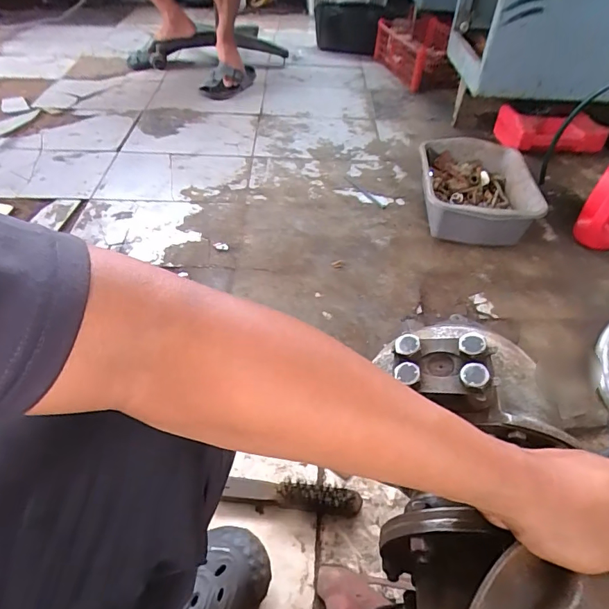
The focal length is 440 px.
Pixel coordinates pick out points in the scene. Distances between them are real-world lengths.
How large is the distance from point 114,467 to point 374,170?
104.8cm

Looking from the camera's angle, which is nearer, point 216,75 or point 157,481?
point 157,481

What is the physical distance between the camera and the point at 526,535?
25.1 centimetres

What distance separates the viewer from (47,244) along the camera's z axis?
18.3 cm

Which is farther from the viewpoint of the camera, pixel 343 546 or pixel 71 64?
pixel 71 64

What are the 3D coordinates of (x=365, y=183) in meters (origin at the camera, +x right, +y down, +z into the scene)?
(0.157, -0.310, 1.115)

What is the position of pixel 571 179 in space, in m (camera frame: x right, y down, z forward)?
(0.668, -0.311, 1.086)

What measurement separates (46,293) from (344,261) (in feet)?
2.572

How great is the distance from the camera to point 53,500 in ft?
0.762

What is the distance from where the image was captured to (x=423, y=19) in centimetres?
126.7

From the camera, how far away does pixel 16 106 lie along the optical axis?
3.995 feet

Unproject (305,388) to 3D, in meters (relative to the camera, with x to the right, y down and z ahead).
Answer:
(0.001, 0.041, 0.214)

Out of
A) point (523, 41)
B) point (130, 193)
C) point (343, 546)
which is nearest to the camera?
point (343, 546)

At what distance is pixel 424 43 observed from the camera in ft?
4.400

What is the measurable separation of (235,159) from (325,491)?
2.855ft

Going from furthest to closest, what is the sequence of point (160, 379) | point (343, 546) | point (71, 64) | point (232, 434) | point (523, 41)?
point (71, 64), point (523, 41), point (343, 546), point (232, 434), point (160, 379)

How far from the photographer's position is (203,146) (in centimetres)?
114.5

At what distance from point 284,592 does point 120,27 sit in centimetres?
171.6

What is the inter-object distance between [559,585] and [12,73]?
69.83 inches

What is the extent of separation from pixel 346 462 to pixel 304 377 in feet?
0.196

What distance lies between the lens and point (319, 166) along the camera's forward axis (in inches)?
44.83

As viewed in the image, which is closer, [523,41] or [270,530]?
[270,530]

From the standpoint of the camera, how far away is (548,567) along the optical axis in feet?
0.838
